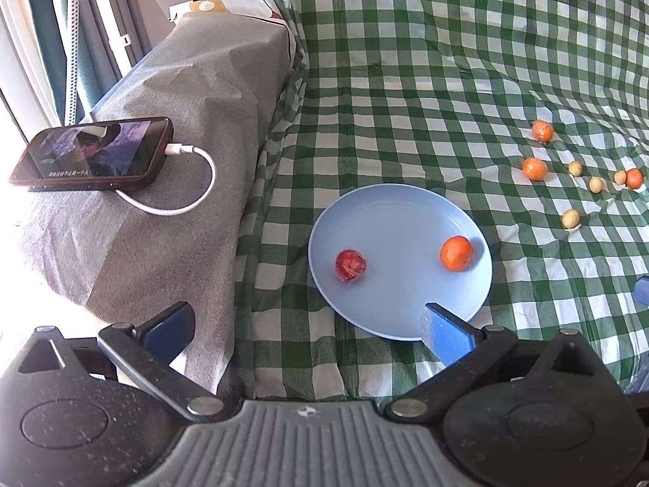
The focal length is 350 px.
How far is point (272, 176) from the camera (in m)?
0.448
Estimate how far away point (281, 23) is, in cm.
48.7
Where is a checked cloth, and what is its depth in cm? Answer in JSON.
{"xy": [413, 75], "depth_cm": 59.7}
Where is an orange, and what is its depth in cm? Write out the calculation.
Position in the image: (455, 253)
Endpoints: (456, 235), (456, 272)
Apparent size = 272 - 235 = 37 px
True size ~ 3.8 cm
Distance = focal length * true size / apparent size = 350 * 3.8 / 37 = 35.9 cm
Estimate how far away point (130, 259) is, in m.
0.218
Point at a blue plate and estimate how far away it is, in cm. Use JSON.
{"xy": [394, 209], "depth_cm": 40.6}
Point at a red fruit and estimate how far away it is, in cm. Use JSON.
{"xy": [350, 265], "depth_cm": 33.6}
